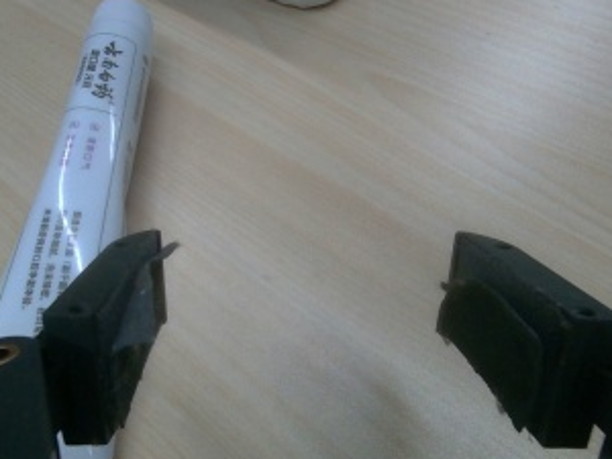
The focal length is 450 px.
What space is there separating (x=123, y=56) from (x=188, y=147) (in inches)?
1.75

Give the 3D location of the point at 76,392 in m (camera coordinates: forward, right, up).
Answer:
(0.064, -0.035, -0.025)

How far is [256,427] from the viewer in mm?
127

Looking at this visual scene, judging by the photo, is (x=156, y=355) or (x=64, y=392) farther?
(x=156, y=355)

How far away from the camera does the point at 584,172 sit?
0.187 m

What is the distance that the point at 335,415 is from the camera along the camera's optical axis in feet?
0.428

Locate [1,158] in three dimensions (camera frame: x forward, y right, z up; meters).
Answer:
(0.177, -0.130, 0.030)

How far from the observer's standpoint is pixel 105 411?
2.59 inches

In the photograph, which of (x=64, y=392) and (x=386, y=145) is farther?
(x=386, y=145)

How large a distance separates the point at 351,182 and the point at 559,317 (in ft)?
0.378

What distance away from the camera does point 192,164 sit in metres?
0.180

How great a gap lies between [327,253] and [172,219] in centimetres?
5.9

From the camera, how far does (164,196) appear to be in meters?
0.170

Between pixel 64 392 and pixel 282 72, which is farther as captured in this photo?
pixel 282 72

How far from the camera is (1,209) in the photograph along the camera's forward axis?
0.533 feet

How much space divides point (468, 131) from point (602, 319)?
142 mm

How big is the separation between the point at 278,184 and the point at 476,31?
0.143m

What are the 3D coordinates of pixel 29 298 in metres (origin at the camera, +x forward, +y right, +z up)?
(0.120, -0.079, -0.020)

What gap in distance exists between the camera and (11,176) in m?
0.171

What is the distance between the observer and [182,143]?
0.185m

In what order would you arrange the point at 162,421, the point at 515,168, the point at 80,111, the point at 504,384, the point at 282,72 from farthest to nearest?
the point at 282,72 → the point at 515,168 → the point at 80,111 → the point at 162,421 → the point at 504,384

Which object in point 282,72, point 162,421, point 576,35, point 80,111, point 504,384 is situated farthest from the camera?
point 576,35

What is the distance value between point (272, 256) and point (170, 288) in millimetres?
37
